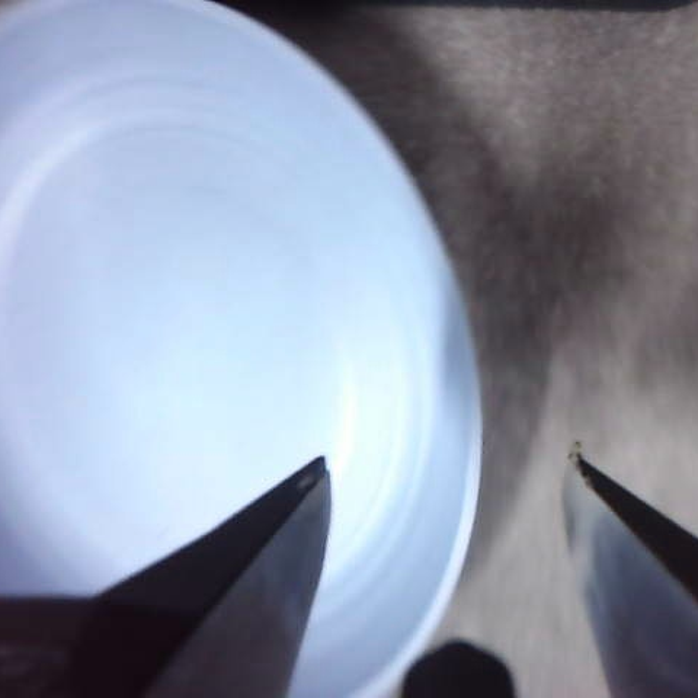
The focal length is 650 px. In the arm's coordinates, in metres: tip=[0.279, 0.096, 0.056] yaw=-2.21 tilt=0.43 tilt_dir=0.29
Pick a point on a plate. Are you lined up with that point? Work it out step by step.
Plate: pixel (218, 304)
Going straight down, the gripper lands at: (513, 443)
Error right in the image ≈ -0.081 m
Error up in the image ≈ 0.033 m
Image right, in the arm's axes = (cos(yaw), sin(yaw)) = (cos(-2.21), sin(-2.21)) = (-0.597, -0.803)
Image up, in the arm's axes = (-sin(yaw), cos(yaw)) = (0.803, -0.597)
Move = error right * image right + error up * image up = -0.081 * (-0.597, -0.803) + 0.033 * (0.803, -0.597) = (0.075, 0.045) m
Target = tip + move = (0.279, 0.096) + (0.075, 0.045) = (0.354, 0.141) m
Length of the move = sqrt(0.075^2 + 0.045^2) = 0.087 m
Lined up (within 0.02 m)? 0.087 >= 0.02, so no
